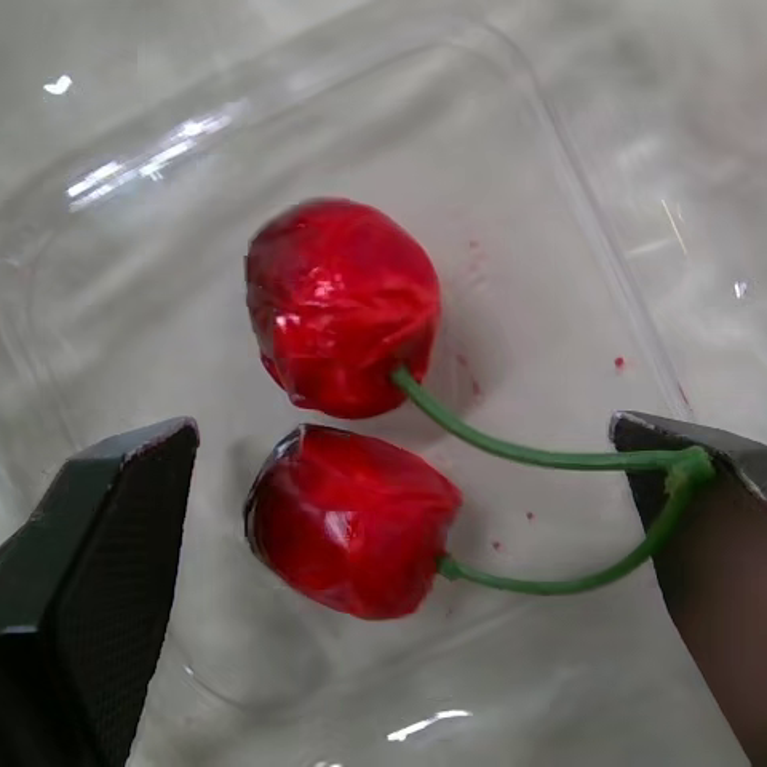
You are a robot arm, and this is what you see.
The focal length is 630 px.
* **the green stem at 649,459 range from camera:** 7.9 cm
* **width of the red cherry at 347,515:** 3.0 cm
